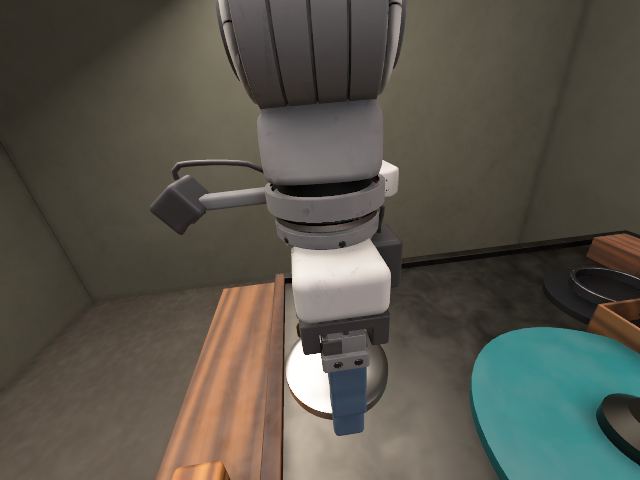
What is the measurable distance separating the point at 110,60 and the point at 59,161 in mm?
697

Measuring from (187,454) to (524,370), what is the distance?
0.488m

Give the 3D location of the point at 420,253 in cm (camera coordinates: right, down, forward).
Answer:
(83.9, 11.3, 220.5)

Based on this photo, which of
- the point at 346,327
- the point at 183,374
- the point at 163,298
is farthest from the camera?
the point at 163,298

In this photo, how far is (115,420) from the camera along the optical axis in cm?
121.8

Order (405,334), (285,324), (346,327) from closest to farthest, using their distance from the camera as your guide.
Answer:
1. (346,327)
2. (405,334)
3. (285,324)

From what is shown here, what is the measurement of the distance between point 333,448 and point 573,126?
2.351m

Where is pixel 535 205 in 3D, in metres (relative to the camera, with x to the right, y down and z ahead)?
(1.674, -0.268, 2.050)

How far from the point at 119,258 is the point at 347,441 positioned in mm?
2193

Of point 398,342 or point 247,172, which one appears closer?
point 398,342

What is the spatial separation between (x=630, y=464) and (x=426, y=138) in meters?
1.825

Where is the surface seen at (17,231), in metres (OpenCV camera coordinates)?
(-1.801, -0.051, 1.572)

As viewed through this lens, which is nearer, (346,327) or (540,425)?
(346,327)

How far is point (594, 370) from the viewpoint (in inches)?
14.49

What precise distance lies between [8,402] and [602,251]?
2491 millimetres

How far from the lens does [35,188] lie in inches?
65.54

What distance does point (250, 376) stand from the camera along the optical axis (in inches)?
18.37

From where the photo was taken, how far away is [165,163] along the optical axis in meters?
1.685

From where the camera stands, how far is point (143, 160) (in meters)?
1.663

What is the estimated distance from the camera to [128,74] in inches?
57.65

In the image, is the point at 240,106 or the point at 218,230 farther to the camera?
the point at 218,230

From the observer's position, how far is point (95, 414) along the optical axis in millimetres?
1251

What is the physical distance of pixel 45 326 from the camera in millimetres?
1670
